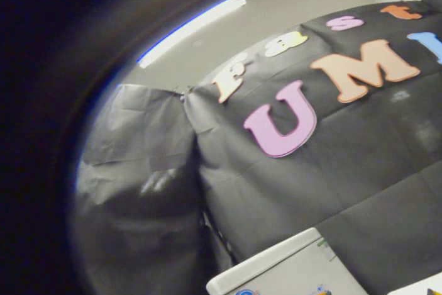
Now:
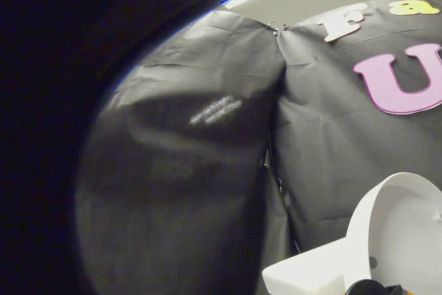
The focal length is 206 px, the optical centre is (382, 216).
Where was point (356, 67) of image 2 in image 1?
[245, 124]
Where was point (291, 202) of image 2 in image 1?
[231, 247]
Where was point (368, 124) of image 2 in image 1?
[264, 171]
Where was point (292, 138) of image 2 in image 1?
[217, 198]
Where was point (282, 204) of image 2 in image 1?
[226, 250]
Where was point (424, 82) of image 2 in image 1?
[294, 121]
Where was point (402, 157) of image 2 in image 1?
[295, 189]
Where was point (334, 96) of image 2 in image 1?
[235, 154]
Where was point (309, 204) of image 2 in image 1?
[246, 245]
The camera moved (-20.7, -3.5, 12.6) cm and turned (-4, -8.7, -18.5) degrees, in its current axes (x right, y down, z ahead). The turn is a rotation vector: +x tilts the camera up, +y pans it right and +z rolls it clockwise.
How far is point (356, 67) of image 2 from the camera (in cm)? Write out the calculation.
In image 1: (245, 124)
Lens distortion: too large to triangulate
Depth by eye ≈ 52.7 cm
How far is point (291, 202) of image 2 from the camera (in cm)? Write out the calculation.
In image 1: (231, 247)
Lens distortion: too large to triangulate
Depth by eye ≈ 67.0 cm
